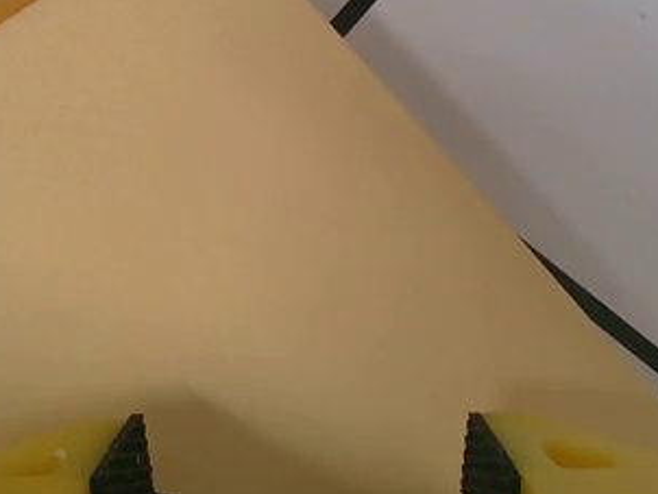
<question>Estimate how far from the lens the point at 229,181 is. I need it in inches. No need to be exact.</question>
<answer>4 inches</answer>
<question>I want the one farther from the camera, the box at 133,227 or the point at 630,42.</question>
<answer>the point at 630,42</answer>
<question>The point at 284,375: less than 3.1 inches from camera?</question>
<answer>no</answer>
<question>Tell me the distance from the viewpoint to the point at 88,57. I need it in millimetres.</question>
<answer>107 millimetres</answer>
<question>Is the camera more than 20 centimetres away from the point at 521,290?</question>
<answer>no</answer>
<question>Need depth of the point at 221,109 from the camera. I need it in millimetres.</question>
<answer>108 millimetres</answer>
